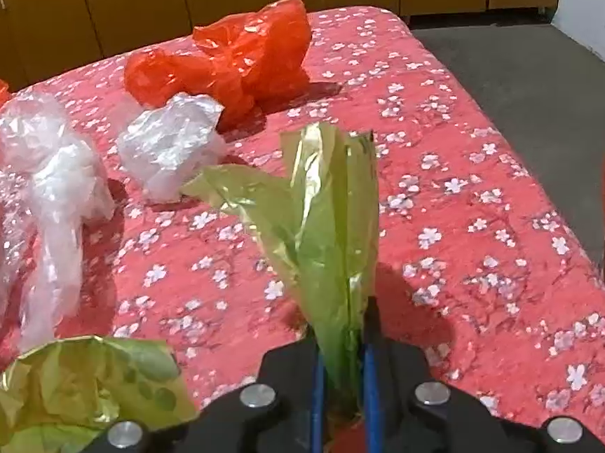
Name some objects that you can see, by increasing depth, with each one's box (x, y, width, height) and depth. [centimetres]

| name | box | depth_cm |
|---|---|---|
| clear plastic bag | [117, 92, 109, 111] | 21.2 |
| red plastic bag | [125, 47, 130, 85] | 22.9 |

